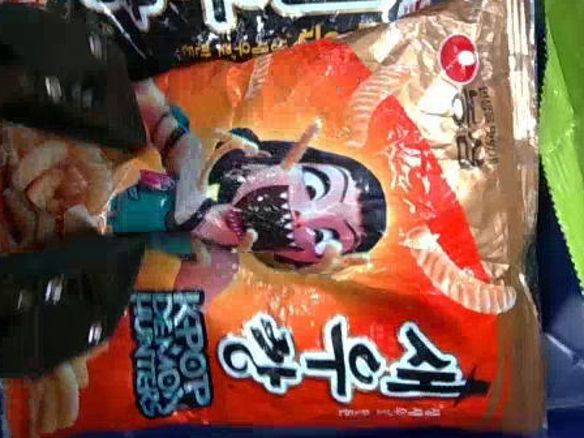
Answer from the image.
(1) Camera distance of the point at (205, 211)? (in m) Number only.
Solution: 0.175
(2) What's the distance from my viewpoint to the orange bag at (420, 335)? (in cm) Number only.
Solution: 18.6
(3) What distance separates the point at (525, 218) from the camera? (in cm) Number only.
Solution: 18.0
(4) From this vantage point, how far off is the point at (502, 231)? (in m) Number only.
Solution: 0.178
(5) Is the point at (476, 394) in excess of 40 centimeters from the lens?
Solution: No
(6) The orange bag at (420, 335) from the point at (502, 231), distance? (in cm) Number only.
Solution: 4.8
